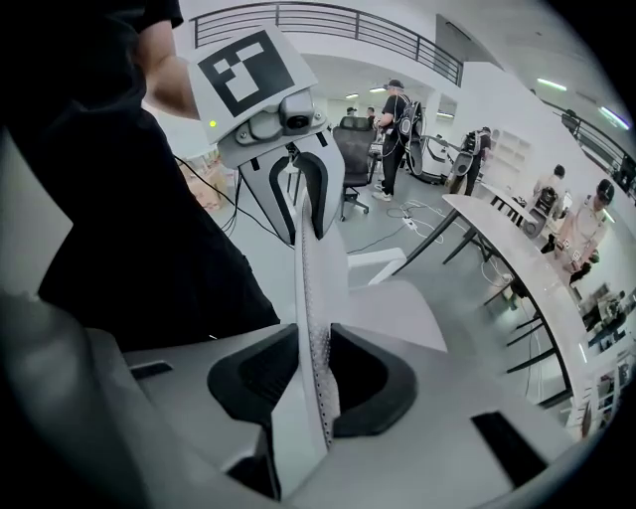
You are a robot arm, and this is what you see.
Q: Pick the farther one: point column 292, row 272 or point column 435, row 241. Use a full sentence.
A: Between point column 435, row 241 and point column 292, row 272, the one that lies farther from the camera is point column 435, row 241.
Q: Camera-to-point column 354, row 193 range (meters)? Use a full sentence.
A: Point column 354, row 193 appears at a camera distance of 1.84m.
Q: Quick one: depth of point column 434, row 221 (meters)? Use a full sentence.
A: Relative to the camera, point column 434, row 221 sits at a depth of 1.82m.
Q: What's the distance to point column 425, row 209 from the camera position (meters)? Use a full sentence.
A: The distance between the lens and point column 425, row 209 is 2.03m.
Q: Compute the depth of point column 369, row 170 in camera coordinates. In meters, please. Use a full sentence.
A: The range from the camera to point column 369, row 170 is 1.64m.
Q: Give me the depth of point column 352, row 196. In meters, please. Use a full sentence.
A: Point column 352, row 196 appears at a camera distance of 1.84m.
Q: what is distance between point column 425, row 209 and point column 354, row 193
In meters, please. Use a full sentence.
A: Point column 425, row 209 and point column 354, row 193 sit about 1.25m from each other.
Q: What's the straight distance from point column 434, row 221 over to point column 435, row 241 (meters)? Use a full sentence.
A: Point column 435, row 241 lies at a distance from point column 434, row 221 of about 0.52m.
